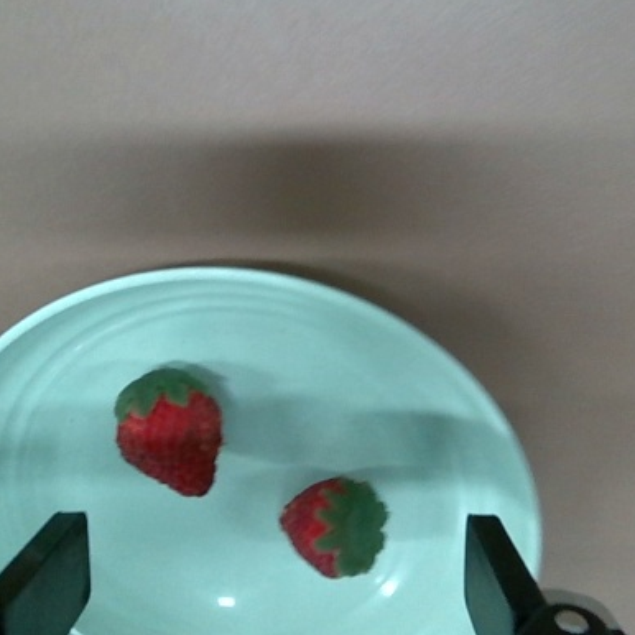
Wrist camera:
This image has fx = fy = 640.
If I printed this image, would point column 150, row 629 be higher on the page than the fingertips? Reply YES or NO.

NO

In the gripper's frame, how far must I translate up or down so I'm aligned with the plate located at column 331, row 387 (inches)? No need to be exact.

up 1 inch

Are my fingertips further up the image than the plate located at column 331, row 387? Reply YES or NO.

NO

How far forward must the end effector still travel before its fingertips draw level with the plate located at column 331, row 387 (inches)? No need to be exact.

2 inches

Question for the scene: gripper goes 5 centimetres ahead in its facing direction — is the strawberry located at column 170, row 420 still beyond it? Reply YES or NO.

NO

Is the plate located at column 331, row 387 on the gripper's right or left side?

right

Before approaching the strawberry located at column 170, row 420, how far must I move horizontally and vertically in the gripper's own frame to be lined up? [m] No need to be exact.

left 0.03 metres; up 0.02 metres

